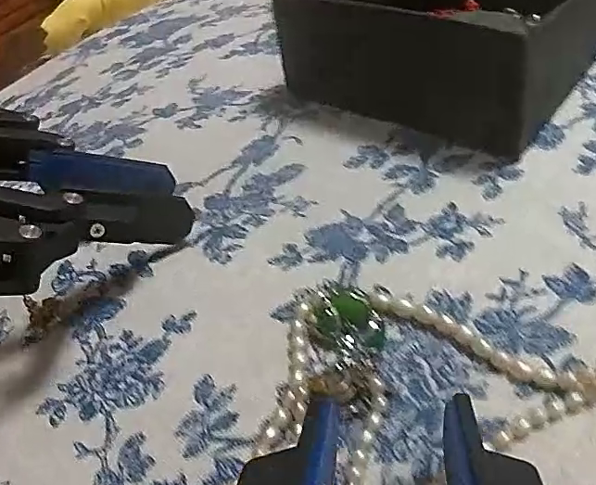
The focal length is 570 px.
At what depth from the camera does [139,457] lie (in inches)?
6.02

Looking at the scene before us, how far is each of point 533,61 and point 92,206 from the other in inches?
6.60

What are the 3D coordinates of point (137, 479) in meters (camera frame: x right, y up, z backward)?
(-0.047, -0.065, -0.147)

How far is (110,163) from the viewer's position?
21.6 cm

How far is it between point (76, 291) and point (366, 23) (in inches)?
6.31

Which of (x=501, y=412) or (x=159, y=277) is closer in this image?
(x=501, y=412)

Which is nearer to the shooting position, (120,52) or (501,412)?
(501,412)

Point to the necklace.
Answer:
(533, 380)

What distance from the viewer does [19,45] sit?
603 mm

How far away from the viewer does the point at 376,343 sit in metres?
0.166

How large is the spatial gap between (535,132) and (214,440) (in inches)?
7.01

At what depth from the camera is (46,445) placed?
0.161 meters

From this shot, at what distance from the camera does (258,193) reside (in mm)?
235

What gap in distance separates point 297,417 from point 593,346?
0.294ft

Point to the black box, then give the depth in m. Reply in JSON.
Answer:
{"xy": [440, 56], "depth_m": 0.215}

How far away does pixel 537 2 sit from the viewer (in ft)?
0.926

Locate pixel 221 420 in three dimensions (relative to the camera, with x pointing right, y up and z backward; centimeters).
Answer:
(-2.3, -5.0, -15.7)

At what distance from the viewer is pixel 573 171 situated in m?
0.212
